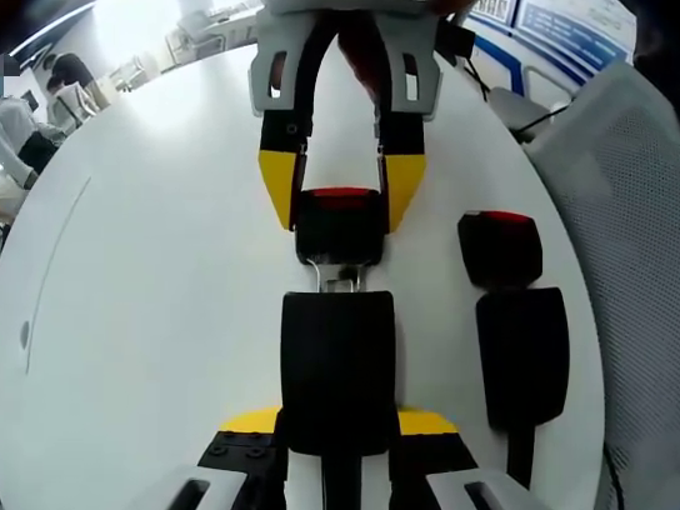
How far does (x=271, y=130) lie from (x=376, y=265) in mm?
100

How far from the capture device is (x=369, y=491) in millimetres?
99

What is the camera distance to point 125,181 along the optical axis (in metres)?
0.23

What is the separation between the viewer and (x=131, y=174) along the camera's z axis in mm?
240

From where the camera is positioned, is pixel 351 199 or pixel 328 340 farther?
pixel 351 199

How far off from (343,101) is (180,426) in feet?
1.08

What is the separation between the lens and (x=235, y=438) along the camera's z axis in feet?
0.23

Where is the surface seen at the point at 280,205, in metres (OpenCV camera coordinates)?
(-0.033, -0.028, 0.146)

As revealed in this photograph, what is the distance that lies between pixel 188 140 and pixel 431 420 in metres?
0.34

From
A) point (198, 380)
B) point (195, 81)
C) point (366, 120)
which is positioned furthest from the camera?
point (195, 81)

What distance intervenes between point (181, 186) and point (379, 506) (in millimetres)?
290

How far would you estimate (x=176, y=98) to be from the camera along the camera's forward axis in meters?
0.34

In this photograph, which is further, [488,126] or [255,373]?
[488,126]

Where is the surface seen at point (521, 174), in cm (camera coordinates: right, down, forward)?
(17.4, -8.2, 20.5)

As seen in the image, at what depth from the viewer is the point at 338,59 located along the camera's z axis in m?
0.34

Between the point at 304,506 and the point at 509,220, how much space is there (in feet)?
0.68

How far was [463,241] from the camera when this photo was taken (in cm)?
14.9

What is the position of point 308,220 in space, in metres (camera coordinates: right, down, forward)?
(-0.018, -0.020, 0.149)

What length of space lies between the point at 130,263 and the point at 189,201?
0.248ft

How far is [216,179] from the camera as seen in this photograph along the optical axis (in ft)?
0.70

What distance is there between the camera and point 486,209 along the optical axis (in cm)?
18.3

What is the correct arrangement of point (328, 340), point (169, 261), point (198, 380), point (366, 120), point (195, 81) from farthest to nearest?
1. point (195, 81)
2. point (366, 120)
3. point (169, 261)
4. point (198, 380)
5. point (328, 340)

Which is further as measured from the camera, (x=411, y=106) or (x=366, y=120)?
(x=366, y=120)
